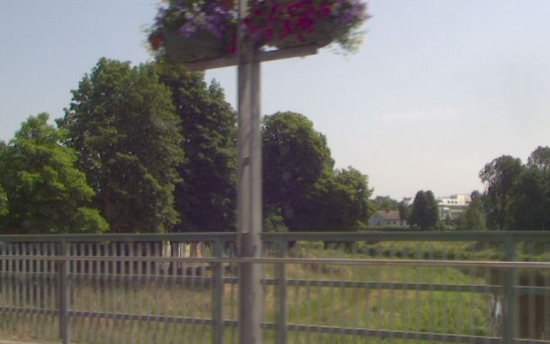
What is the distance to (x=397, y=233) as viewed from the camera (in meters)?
6.15

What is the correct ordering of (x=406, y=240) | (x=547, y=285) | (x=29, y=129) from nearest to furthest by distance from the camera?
(x=547, y=285)
(x=406, y=240)
(x=29, y=129)

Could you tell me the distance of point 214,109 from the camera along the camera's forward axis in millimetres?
57450

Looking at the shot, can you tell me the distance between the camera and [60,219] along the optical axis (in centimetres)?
4241

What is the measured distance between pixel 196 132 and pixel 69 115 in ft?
34.6

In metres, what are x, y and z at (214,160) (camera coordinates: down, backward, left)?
(-0.90, -54.46, 5.00)

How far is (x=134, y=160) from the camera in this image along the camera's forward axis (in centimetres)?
4717

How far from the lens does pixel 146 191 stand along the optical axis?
48.8 m

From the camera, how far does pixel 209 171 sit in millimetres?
55654

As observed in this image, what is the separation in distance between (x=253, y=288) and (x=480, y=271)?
7.11 ft

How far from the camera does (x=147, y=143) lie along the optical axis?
49.3 meters

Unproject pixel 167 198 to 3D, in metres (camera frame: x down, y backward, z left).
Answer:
(1.90, -50.07, 8.04)

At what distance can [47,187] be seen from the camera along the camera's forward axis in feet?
132

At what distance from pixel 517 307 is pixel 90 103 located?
47681mm

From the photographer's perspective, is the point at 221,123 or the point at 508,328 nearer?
the point at 508,328

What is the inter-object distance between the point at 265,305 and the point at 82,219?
125 ft

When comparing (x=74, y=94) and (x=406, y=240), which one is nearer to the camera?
(x=406, y=240)

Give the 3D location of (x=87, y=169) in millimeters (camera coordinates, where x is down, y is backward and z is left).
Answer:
(-197, -50122, 14150)

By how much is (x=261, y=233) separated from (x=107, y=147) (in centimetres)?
4212

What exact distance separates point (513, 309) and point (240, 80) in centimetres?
327

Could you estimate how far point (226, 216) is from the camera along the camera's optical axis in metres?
55.2

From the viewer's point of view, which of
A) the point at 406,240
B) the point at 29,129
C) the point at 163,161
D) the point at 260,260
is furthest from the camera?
the point at 163,161

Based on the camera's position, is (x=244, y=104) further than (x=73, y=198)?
No
